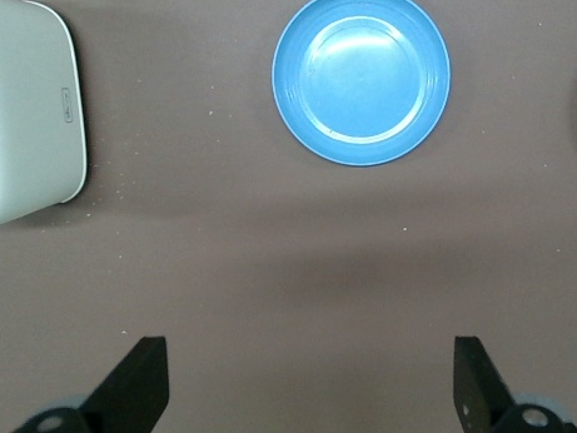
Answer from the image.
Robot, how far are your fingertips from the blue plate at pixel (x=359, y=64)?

The gap is 43.1 cm.

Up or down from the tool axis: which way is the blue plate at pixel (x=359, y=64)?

Move up.

